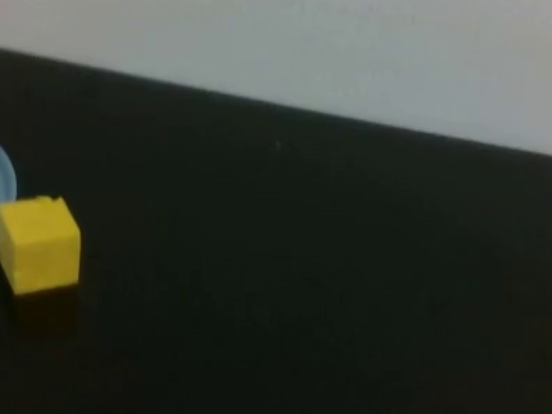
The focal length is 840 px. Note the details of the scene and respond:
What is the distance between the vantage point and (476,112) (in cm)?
55.3

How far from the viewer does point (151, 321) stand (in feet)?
1.182

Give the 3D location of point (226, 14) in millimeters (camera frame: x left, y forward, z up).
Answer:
(30, 518, 117)

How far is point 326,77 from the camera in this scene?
54.0cm

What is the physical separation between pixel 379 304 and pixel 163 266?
10.4 centimetres

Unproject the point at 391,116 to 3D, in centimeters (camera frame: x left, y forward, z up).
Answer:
(-7.5, 55.5, 5.9)

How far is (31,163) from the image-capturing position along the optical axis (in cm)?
43.7

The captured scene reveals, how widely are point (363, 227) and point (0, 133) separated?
0.202 m

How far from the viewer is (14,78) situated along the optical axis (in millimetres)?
501

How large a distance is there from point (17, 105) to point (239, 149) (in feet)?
0.421

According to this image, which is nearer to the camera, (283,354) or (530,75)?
(283,354)

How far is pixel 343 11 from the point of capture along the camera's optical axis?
516mm

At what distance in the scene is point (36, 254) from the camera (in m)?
0.348

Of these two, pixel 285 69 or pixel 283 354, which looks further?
pixel 285 69

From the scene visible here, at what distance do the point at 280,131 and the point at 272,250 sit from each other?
0.117m

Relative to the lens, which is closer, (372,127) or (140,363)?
(140,363)

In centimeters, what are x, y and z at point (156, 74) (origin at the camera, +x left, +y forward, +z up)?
(7.6, 54.0, 8.5)

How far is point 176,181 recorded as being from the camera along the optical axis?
45.1 cm

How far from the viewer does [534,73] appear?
53.7 centimetres

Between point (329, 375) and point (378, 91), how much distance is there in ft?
0.796

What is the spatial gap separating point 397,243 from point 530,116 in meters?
0.166
